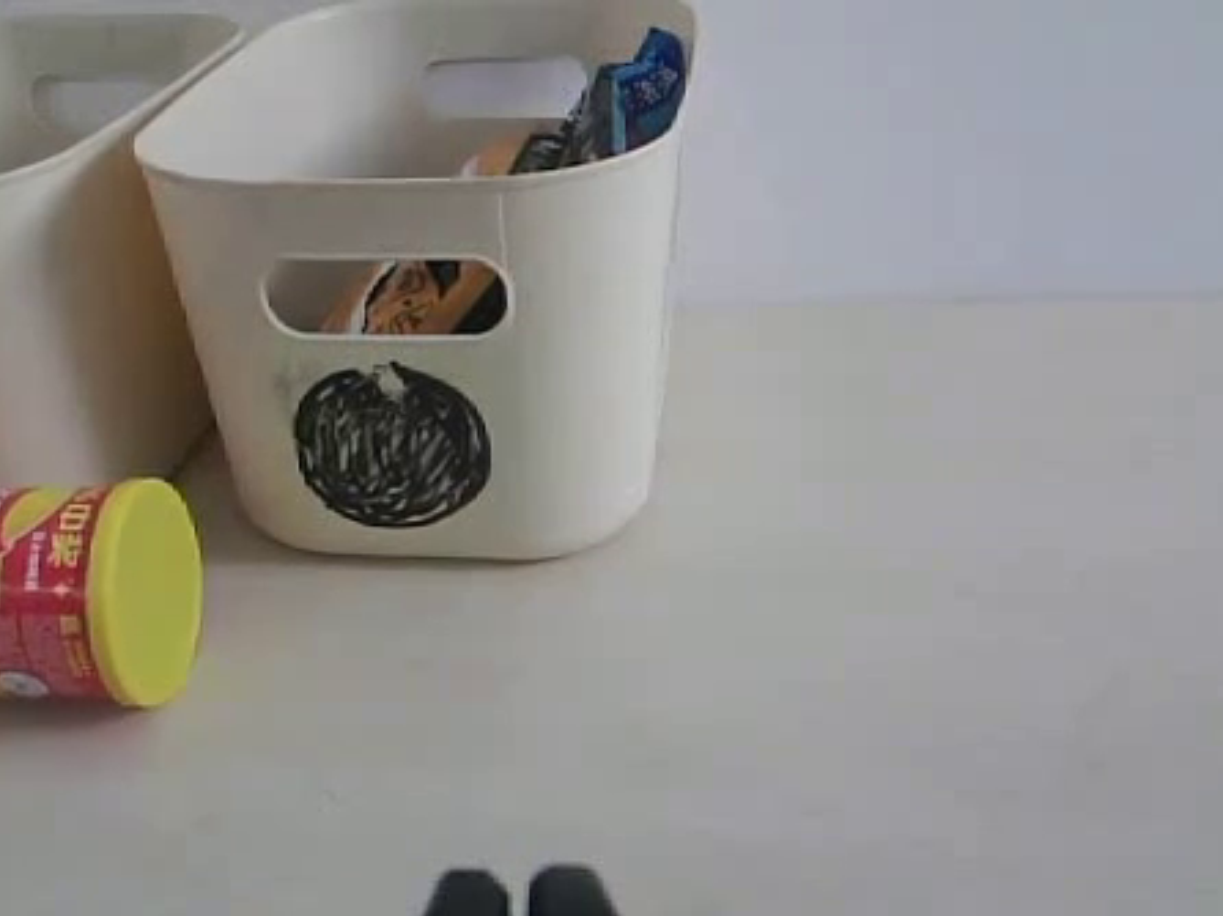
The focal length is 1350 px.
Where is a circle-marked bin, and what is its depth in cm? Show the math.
Pixel: (533, 410)
Edge pixels: (179, 279), (667, 279)
Apparent size = 667 - 179 = 488 px
Physical size ≈ 16.0 cm
Distance = focal length · physical size / apparent size = 1350 · 16.0 / 488 = 44.3 cm
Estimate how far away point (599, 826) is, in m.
0.376
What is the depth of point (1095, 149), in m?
0.606
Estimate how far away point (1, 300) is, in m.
0.443
